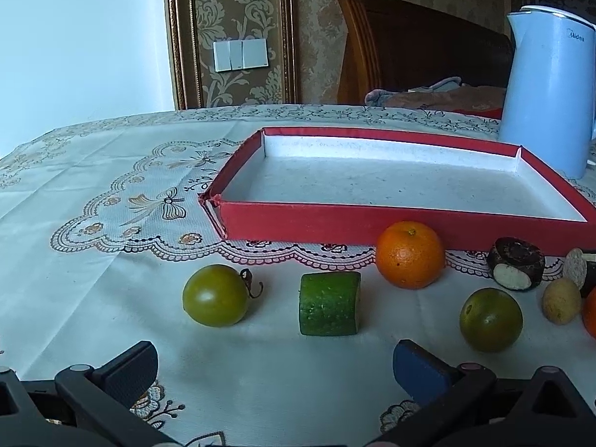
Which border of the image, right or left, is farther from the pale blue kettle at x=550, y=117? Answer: left
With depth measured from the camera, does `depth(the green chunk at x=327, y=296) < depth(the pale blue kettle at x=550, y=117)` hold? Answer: yes
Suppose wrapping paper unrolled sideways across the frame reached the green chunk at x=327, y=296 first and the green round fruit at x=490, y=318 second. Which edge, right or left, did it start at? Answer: left
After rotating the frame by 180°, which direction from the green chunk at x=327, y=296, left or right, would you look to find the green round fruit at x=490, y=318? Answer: left
